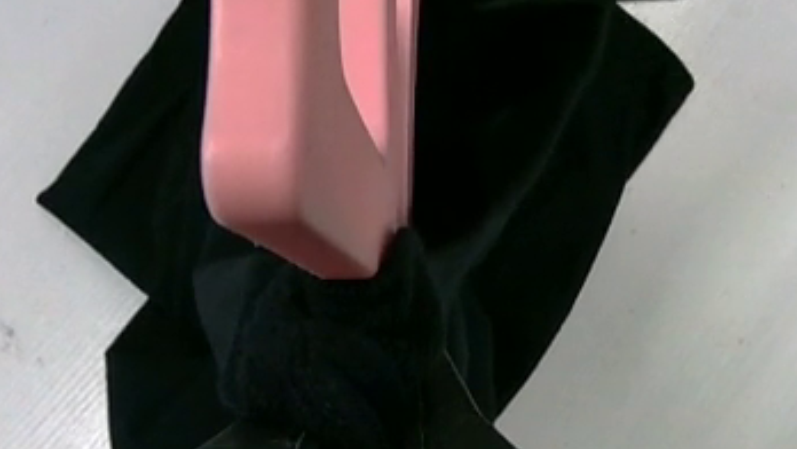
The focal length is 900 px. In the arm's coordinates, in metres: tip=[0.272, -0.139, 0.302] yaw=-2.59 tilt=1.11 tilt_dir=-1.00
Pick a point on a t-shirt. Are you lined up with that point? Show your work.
T-shirt: at (335, 347)
Where the gripper would land, going straight down: (372, 358)
Offset right in the picture ≈ -0.001 m
Offset up in the picture ≈ -0.004 m
Picture right, in the arm's axes = (cos(yaw), sin(yaw)) = (cos(-2.59), sin(-2.59)) = (-0.852, -0.524)
Picture up, in the arm's axes = (-sin(yaw), cos(yaw)) = (0.524, -0.852)
Move = offset right × picture right + offset up × picture up = -0.001 × (-0.852, -0.524) + (-0.004) × (0.524, -0.852) = (-0.001, 0.004) m
Goal = tip + move = (0.272, -0.139) + (-0.001, 0.004) = (0.271, -0.135) m
Distance to move = √((-0.001)² + 0.004²) = 0.004 m
Lined up (within 0.02 m)? 0.004 < 0.02, so yes
